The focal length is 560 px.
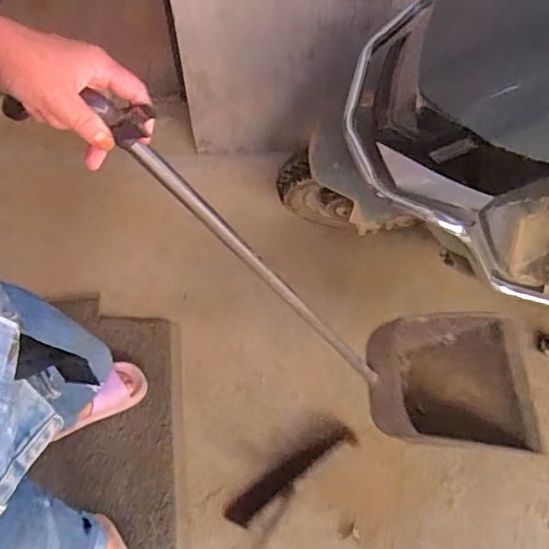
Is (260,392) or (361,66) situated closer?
(361,66)

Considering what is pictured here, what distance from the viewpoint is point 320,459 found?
111.8cm

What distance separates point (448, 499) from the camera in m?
1.137

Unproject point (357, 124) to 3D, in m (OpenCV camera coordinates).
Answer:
(0.145, -0.263, 0.971)

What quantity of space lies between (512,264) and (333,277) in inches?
19.18

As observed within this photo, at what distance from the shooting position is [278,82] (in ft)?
4.279

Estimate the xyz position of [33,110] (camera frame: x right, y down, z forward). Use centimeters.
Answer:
(-18.8, -12.8, 42.7)

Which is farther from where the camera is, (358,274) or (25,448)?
(358,274)

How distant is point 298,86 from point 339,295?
518mm

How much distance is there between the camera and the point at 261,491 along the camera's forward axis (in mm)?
1124

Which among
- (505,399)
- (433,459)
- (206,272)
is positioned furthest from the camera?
(206,272)

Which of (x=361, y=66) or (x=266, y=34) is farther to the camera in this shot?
(x=266, y=34)

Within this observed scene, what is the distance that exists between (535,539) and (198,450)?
681 mm

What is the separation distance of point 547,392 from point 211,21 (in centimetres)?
108.9

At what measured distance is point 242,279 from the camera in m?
1.295

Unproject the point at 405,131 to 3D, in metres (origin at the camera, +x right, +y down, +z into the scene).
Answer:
(0.204, -0.223, 0.869)

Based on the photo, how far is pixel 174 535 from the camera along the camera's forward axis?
107.8cm

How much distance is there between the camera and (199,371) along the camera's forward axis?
1.254 m

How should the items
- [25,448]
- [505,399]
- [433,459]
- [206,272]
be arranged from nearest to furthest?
[25,448], [505,399], [433,459], [206,272]

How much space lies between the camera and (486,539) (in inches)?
44.14

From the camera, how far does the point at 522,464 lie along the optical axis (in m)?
1.152

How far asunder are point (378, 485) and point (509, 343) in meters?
0.379

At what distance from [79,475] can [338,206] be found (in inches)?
30.86
